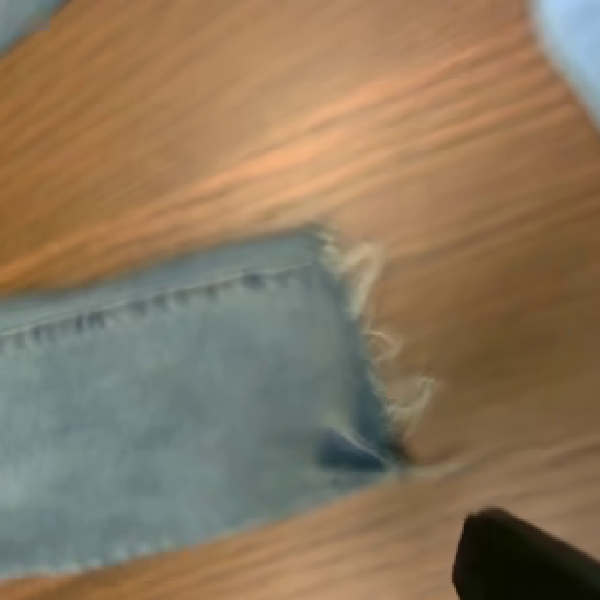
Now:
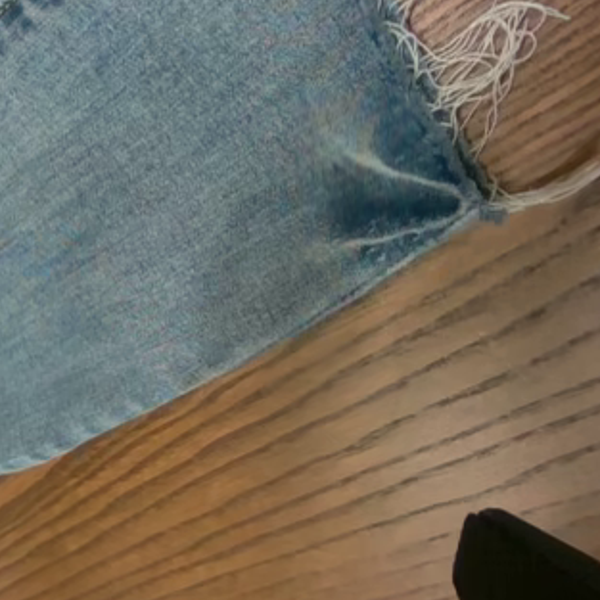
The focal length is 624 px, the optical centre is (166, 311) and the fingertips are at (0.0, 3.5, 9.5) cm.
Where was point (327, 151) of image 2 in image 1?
[324, 421]
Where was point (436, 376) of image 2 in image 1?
[357, 558]
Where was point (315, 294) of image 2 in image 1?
[302, 497]
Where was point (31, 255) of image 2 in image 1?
[122, 432]
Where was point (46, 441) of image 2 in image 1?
[89, 557]
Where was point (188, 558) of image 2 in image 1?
out of view
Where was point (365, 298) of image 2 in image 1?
[329, 506]
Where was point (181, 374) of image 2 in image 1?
[207, 528]
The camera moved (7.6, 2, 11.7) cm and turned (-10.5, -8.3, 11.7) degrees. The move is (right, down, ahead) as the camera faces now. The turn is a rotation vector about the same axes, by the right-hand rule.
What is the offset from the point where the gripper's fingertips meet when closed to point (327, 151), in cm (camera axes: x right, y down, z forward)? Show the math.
Match in image 1: (324, 421)
Lens distortion: small
Corrected for the turn = (324, 421) rotated by (10.5, 8.3, -11.7) degrees = (430, 264)
Parallax in y = 264 − 151 = 113 px
Pixels from centre = 264 − 311 = -47 px
Depth = (focal length × move down − pixels from centre × move ahead) / parallax = (624 × 2 − (-47) × 11.7) / 113 = (1248 − (-549.9)) / 113 = 1797.9 / 113 = 15.9 cm
Right of the camera = (x − centre x) × depth / focal length = (327 − 166) × 15.9 / 624 = 4.1 cm
Down from the camera = (y − centre y) × depth / focal length = (151 − 311) × 15.9 / 624 = -4.1 cm
From the fingertips = (right, down, depth) − fingertips = (4.1, -4.1, 15.9) − (0.0, 3.5, 9.5) = (4.1, -7.6, 6.4) cm
Is that point where the fingertips would close? no
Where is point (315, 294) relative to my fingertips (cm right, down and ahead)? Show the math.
Match in image 1: (302, 497)
Lens distortion: small
Corrected for the turn = (302, 497) rotated by (10.5, 8.3, -11.7) degrees = (418, 343)
Parallax in x = 418 − 315 = 103 px
Pixels from centre = 418 − 166 = 252 px
Depth = (focal length × move right − pixels from centre × move ahead) / parallax = (624 × 7.6 − 252 × 11.7) / 103 = (4742.4 − 2948.4) / 103 = 1794 / 103 = 17.4 cm
Right of the camera = (x − centre x) × depth / focal length = (315 − 166) × 17.4 / 624 = 4.2 cm
Down from the camera = (y − centre y) × depth / focal length = (294 − 311) × 17.4 / 624 = -0.5 cm
From the fingertips = (right, down, depth) − fingertips = (4.2, -0.5, 17.4) − (0.0, 3.5, 9.5) = (4.2, -4.0, 7.9) cm
Is that point where the fingertips would close? no
